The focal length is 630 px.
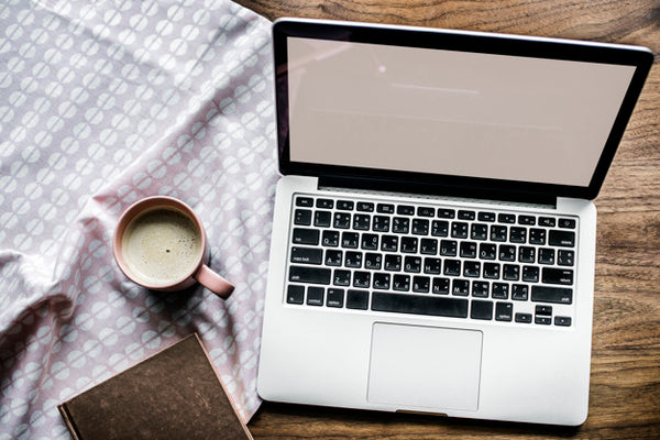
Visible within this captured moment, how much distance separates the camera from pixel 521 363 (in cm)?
70

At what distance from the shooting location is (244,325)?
0.73 metres

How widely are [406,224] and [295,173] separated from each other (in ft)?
0.46

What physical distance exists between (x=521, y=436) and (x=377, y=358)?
19 cm

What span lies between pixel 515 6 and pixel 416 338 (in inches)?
16.8

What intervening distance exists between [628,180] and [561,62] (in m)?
0.25

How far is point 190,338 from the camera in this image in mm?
701

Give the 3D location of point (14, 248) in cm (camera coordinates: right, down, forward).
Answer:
(-38, 3, 75)

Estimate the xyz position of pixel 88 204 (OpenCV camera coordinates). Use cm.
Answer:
(-29, -2, 74)

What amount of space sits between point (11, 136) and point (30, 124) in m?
0.03

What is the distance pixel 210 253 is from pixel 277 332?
0.13 metres

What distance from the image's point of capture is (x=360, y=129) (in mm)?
669

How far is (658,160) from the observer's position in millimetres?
759

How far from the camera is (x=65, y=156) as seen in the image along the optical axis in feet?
2.51

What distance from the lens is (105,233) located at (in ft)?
2.45

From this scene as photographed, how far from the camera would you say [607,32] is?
772 mm

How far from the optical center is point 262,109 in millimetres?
774

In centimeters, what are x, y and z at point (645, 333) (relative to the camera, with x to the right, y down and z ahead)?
(37, 13, 73)
